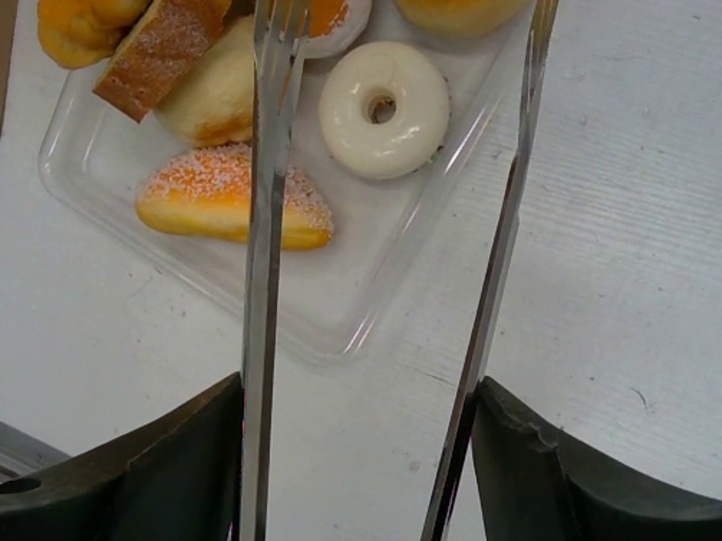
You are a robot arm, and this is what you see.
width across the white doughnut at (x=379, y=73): 7 cm
